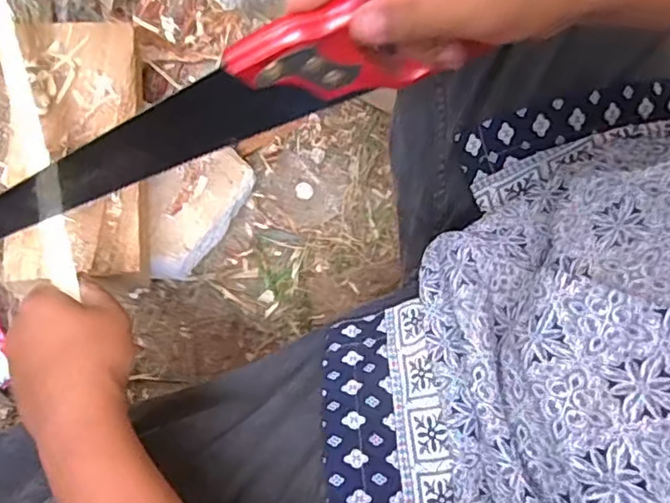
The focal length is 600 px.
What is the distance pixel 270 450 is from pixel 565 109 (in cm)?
30.8

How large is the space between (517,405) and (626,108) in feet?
0.770

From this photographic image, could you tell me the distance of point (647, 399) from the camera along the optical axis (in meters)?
0.272

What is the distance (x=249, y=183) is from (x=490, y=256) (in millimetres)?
327

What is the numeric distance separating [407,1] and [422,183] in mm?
203

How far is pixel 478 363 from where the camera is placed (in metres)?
0.334

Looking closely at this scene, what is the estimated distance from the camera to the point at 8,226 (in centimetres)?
42.7

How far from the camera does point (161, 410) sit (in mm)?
442

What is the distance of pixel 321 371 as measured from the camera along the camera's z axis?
0.418 meters

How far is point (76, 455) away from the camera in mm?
303

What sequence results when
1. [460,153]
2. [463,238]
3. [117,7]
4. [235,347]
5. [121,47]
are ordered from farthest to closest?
[117,7] → [235,347] → [121,47] → [460,153] → [463,238]

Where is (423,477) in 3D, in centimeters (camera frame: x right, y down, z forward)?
(5.2, 13.7, 36.4)

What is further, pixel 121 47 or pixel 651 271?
pixel 121 47

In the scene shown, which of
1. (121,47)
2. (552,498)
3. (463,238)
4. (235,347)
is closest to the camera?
(552,498)

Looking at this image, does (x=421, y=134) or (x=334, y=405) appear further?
(x=421, y=134)

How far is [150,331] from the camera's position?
2.141 ft

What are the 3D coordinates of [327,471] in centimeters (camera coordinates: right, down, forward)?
(-0.5, 13.7, 37.0)

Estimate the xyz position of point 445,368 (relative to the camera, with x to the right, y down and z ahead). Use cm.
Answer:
(6.8, 7.3, 37.8)

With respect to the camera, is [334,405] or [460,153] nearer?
[334,405]

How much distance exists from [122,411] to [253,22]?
556 mm

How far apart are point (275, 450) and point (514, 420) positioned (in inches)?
5.97

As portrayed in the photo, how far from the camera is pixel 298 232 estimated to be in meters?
0.694

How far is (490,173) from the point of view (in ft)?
1.480
